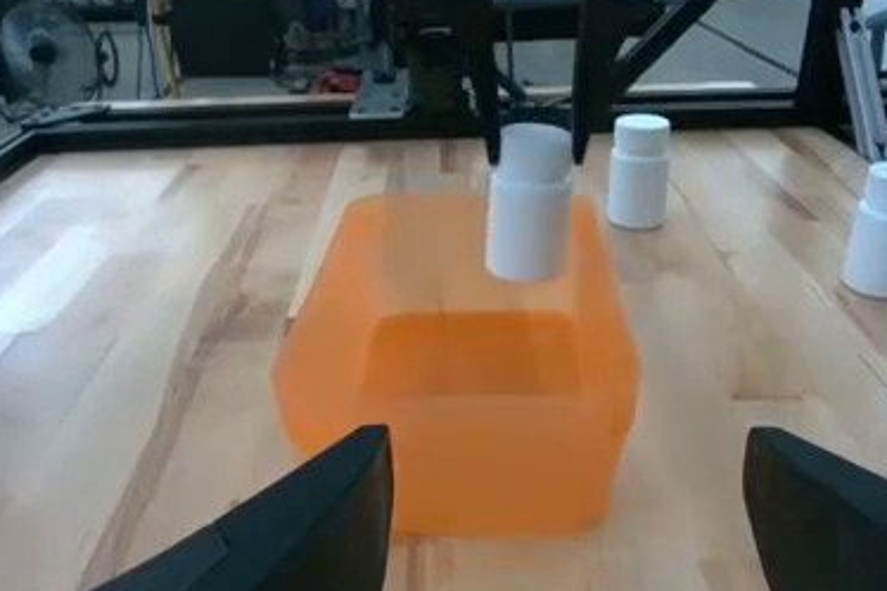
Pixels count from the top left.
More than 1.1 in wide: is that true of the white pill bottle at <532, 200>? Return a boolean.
True

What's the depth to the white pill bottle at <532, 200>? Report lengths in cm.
36.4 cm

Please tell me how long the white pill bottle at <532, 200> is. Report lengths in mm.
74 mm

